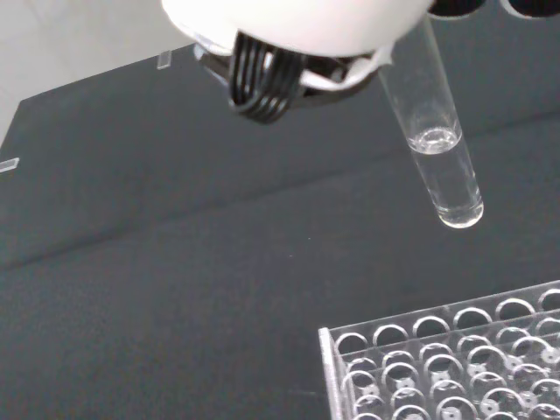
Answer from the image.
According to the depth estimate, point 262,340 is 16.8 inches from the camera.
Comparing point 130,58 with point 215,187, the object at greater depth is point 130,58.
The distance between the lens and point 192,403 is 16.2 inches.
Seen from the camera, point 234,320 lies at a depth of 17.6 inches.
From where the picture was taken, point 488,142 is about 19.3 inches away.
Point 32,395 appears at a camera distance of 18.1 inches.
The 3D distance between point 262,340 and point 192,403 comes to 2.8 inches.
